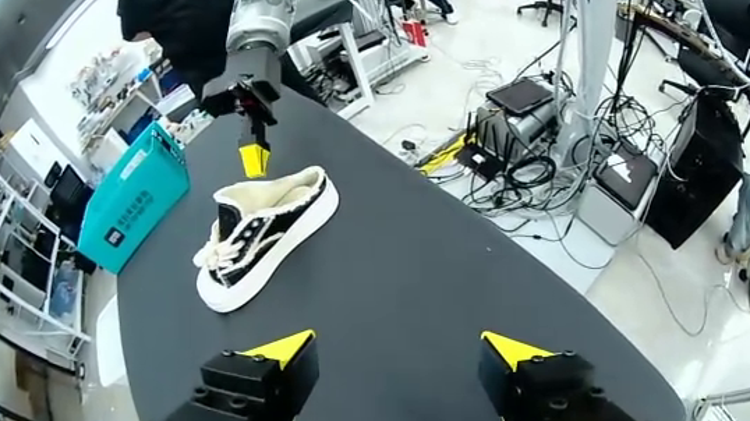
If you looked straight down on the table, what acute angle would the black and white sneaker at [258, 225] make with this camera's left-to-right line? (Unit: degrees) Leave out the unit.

46

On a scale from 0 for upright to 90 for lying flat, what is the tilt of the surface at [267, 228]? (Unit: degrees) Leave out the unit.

3

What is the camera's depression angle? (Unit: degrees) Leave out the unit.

52

